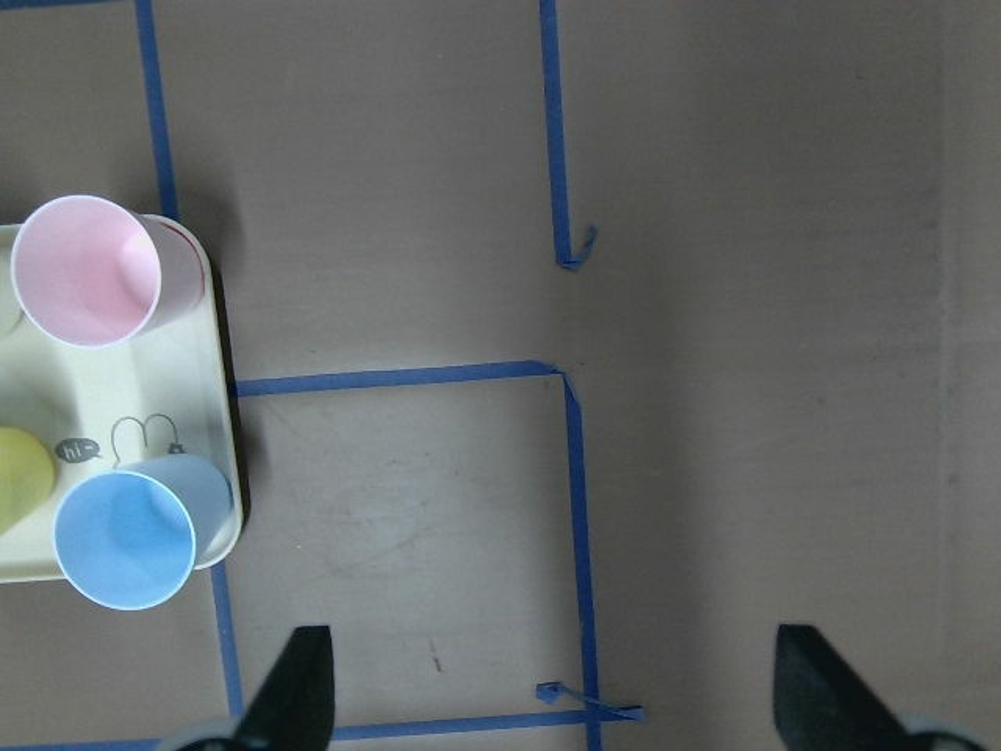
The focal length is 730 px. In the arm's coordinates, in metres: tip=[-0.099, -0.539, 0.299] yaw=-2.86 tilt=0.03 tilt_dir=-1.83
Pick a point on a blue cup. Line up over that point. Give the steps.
Blue cup: pixel (133, 528)
Where the gripper would land: (520, 425)
Error right in the image: about -0.240 m
Error up in the image: about -0.053 m
Image right, in the arm's axes = (cos(yaw), sin(yaw)) = (cos(-2.86), sin(-2.86)) = (-0.961, -0.278)
Image up, in the arm's axes = (-sin(yaw), cos(yaw)) = (0.278, -0.961)
Move = error right * image right + error up * image up = -0.240 * (-0.961, -0.278) + (-0.053) * (0.278, -0.961) = (0.216, 0.118) m
New position = tip + move = (-0.099, -0.539) + (0.216, 0.118) = (0.117, -0.421) m
Distance to move = sqrt(0.216^2 + 0.118^2) = 0.246 m
Already lined up (within 0.02 m)? 0.246 >= 0.02, so no
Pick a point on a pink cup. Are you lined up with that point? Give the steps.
Pink cup: pixel (102, 274)
Where the gripper would land: (520, 425)
Error right in the image: about -0.249 m
Error up in the image: about 0.102 m
Image right, in the arm's axes = (cos(yaw), sin(yaw)) = (cos(-2.86), sin(-2.86)) = (-0.961, -0.278)
Image up, in the arm's axes = (-sin(yaw), cos(yaw)) = (0.278, -0.961)
Move = error right * image right + error up * image up = -0.249 * (-0.961, -0.278) + 0.102 * (0.278, -0.961) = (0.268, -0.029) m
New position = tip + move = (-0.099, -0.539) + (0.268, -0.029) = (0.169, -0.568) m
Distance to move = sqrt(0.268^2 + (-0.029)^2) = 0.270 m
Lined up (within 0.02 m)? 0.270 >= 0.02, so no
